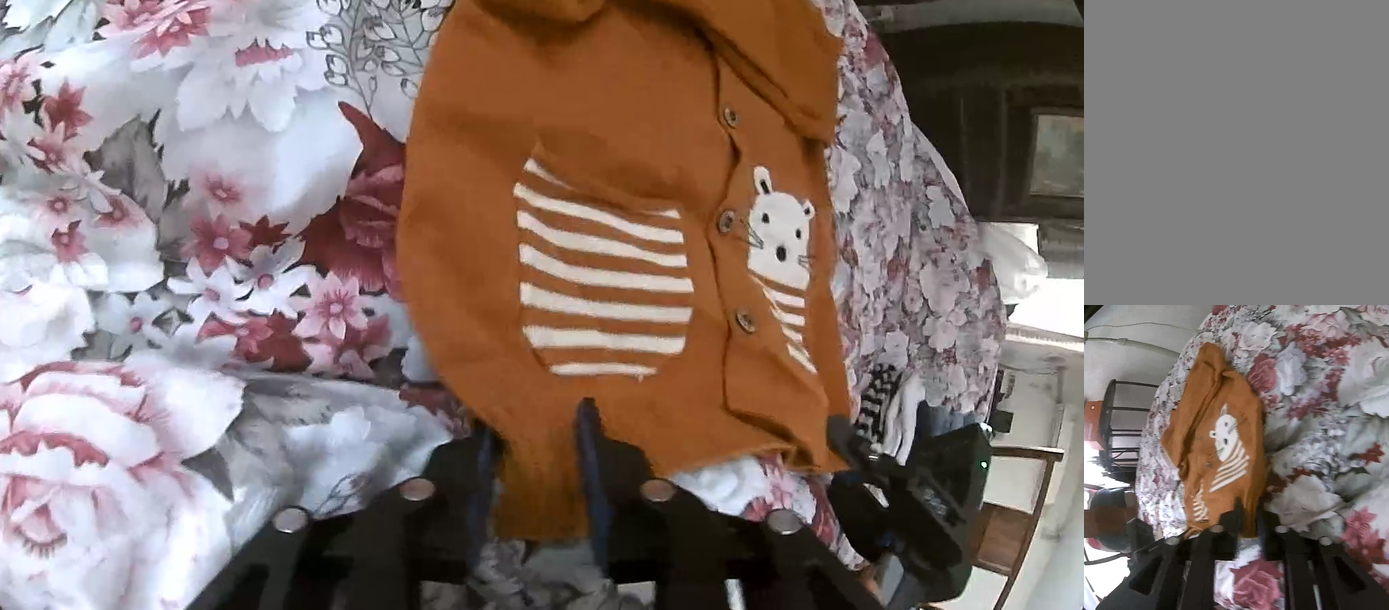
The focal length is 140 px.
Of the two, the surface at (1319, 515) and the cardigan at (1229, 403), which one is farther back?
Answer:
It would be the cardigan at (1229, 403).
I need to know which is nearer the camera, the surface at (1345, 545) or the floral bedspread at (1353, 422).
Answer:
Closer: the surface at (1345, 545)
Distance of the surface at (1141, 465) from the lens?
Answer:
Looks like 674mm.
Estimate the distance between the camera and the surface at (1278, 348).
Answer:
Somewhere near 151mm.
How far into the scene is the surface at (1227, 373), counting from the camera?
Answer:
Maybe 214mm.
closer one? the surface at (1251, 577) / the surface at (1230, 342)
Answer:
The surface at (1251, 577) is in front.
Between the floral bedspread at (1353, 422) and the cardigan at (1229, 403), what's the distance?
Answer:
179mm or so.
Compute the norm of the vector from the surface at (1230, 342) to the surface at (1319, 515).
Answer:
Approximately 329mm.
